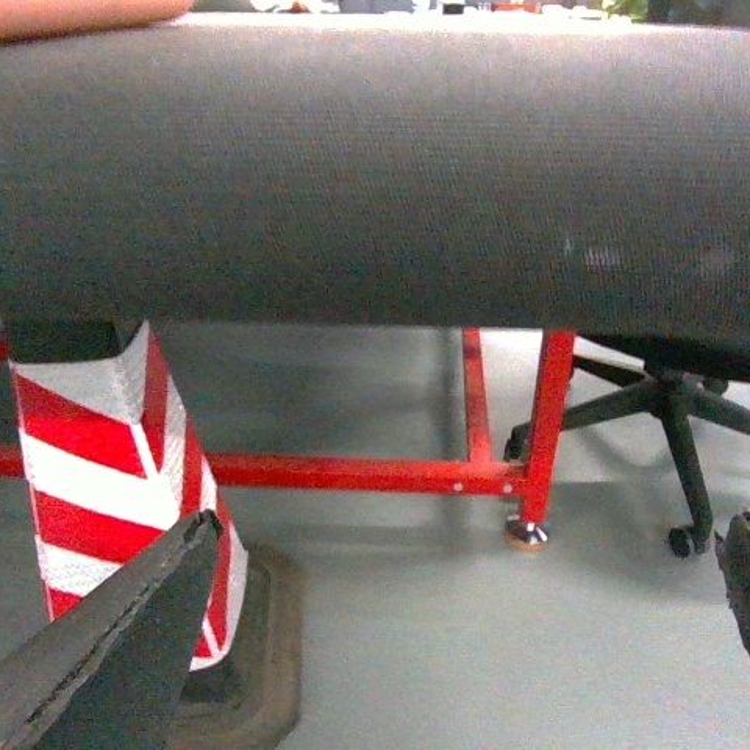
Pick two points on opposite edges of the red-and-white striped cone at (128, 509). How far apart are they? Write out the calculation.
Actual span ≈ 21.3 cm
Edges: (36, 536), (215, 484)
Span in the image = √((215 - 36)² + (536 - 484)²) = 186 px
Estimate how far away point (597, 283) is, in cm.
20.1
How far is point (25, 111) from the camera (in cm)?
19.5
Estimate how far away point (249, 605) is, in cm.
93.2
